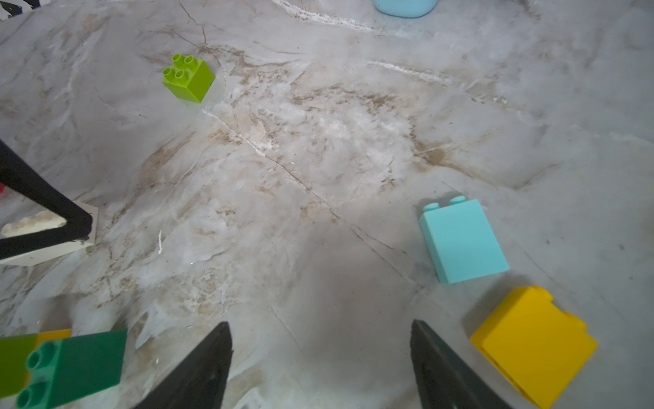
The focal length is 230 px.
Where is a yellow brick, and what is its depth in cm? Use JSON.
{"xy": [534, 345], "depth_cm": 10.8}
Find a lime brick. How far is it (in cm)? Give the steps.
Pixel: (189, 75)
Edge pixels: (176, 96), (198, 58)
Apparent size = sqrt((198 - 176)^2 + (96 - 58)^2) = 44 px
True size ≈ 3.9 cm
Depth = focal length * true size / apparent size = 230 * 3.9 / 44 = 20.4 cm
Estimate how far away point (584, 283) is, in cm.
12.4
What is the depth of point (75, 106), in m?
0.258
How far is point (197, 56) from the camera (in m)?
0.247
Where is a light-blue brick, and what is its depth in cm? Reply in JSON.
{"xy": [462, 241], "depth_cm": 12.7}
